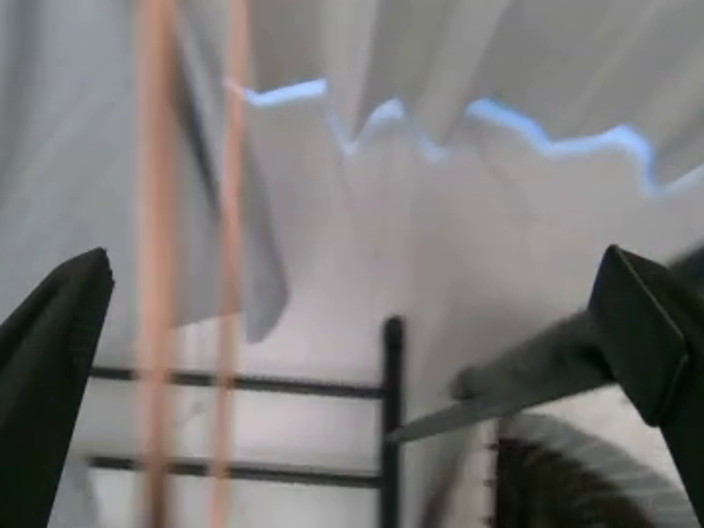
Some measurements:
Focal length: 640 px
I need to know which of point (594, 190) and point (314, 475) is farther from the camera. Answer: It's point (594, 190).
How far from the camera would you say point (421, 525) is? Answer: Its depth is about 39.5 in.
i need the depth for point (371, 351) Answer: 43.7 in, roughly.
